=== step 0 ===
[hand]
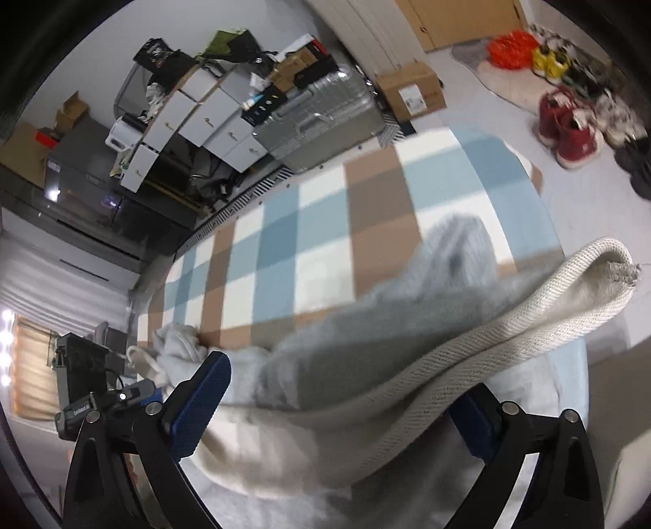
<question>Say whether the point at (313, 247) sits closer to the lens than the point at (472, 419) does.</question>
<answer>No</answer>
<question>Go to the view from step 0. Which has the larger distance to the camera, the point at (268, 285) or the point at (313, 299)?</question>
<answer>The point at (268, 285)</answer>
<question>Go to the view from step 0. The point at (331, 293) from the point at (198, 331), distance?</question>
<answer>23.9 cm</answer>
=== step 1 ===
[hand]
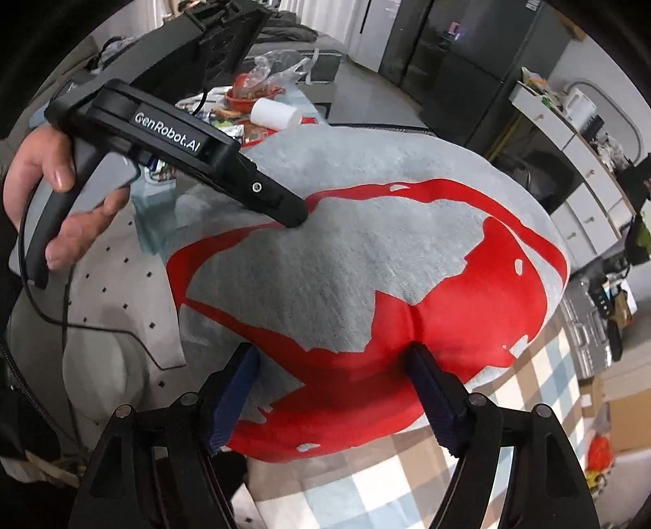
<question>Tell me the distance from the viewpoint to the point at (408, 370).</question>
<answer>9.9 cm</answer>
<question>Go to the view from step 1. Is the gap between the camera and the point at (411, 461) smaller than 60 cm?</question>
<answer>Yes</answer>
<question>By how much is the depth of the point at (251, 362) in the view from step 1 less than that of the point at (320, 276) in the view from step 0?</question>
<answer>13.5 cm</answer>
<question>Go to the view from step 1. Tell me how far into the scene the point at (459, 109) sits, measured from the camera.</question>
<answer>116.2 cm</answer>
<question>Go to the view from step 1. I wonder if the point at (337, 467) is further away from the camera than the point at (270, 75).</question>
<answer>No</answer>
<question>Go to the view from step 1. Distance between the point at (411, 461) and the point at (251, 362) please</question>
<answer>26.0 cm</answer>
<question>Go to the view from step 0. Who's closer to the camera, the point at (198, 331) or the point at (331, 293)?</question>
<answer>The point at (331, 293)</answer>
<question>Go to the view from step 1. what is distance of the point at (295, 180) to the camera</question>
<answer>13.2 cm</answer>
